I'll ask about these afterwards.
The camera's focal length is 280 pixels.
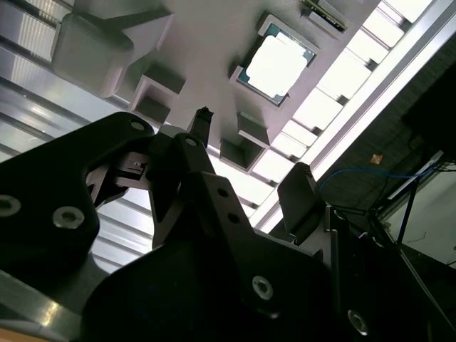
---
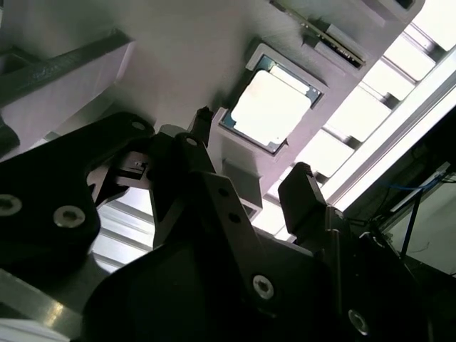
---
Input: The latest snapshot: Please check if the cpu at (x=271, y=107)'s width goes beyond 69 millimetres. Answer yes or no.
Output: no
